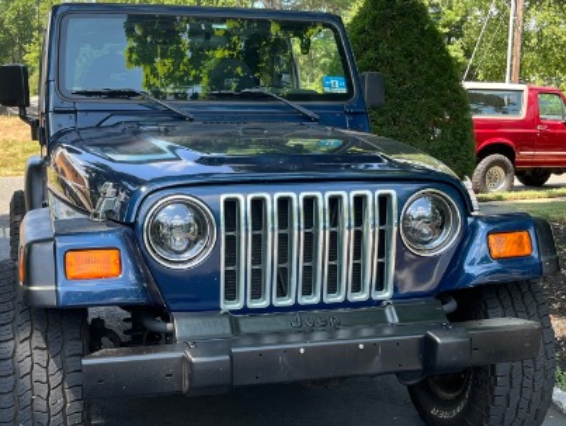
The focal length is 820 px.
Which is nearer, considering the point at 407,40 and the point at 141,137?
the point at 141,137

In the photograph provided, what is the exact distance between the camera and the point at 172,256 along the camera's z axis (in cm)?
283

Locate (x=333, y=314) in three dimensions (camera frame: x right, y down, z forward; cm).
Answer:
(18, 37, 298)

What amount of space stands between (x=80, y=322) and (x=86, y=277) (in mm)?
304

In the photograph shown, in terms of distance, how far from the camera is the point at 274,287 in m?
2.93

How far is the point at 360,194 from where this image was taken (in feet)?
9.76

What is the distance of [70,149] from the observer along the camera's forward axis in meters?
3.69

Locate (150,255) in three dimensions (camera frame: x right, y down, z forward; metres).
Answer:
(-0.45, 0.14, 2.81)

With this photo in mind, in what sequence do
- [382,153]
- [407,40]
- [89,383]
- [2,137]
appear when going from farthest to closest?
[2,137] → [407,40] → [382,153] → [89,383]

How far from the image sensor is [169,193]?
9.24 ft

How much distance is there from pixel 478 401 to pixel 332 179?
1205 mm

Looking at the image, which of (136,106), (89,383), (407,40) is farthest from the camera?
(407,40)

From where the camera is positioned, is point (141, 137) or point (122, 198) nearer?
point (122, 198)

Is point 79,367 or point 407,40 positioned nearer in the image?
point 79,367

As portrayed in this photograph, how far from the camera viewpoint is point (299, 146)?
3.35 metres

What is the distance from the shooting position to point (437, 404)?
3.73 meters

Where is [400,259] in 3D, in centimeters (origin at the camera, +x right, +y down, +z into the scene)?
(44, 17, 306)

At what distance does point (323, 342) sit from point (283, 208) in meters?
0.49

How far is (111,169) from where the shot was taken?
3120 mm

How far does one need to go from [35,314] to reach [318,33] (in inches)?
105

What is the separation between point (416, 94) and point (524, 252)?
7.78 m

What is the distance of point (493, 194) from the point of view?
13538mm

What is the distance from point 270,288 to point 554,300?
3480 millimetres
